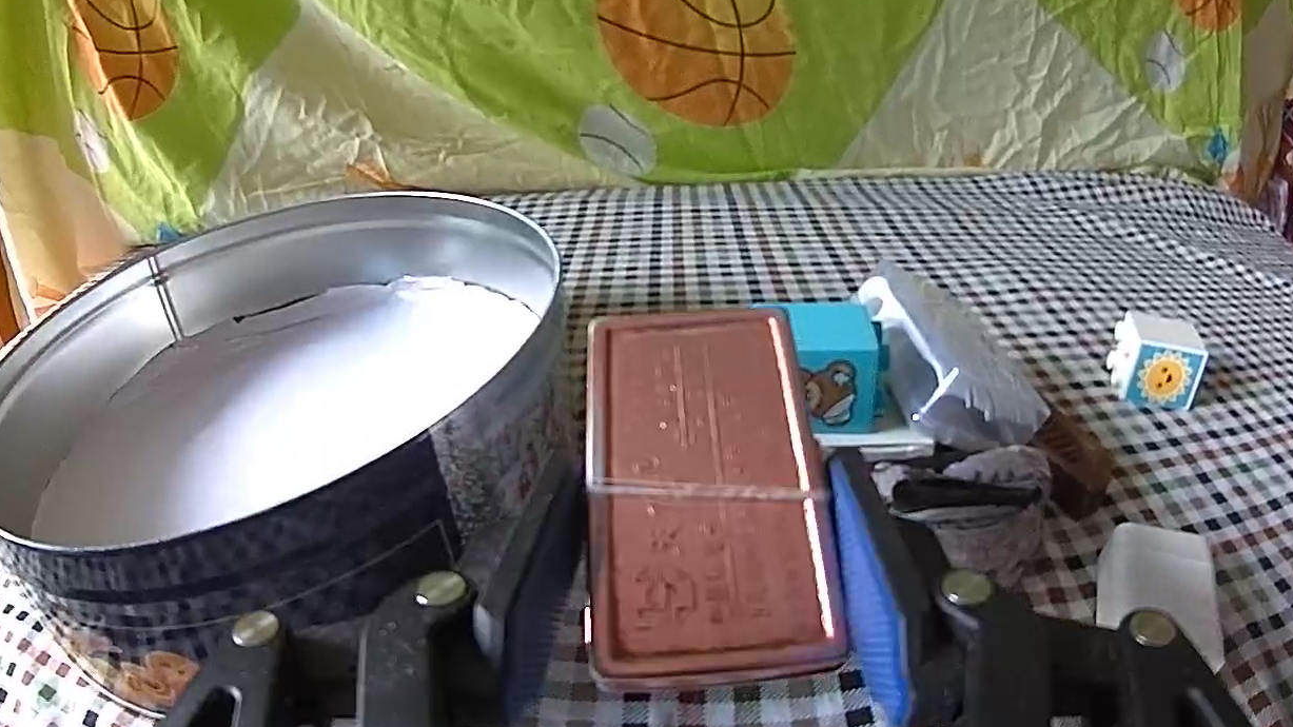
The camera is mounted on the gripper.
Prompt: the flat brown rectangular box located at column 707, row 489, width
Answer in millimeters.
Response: Around 41 millimeters across.

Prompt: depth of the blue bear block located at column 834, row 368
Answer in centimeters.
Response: 18.8 centimeters, roughly.

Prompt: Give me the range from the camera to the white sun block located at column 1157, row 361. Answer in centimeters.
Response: 23.3 centimeters or so.

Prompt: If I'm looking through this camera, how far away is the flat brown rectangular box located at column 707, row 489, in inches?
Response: The flat brown rectangular box located at column 707, row 489 sits about 4.2 inches away.

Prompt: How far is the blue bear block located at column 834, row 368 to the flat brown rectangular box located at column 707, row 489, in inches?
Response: Looks like 3.5 inches.

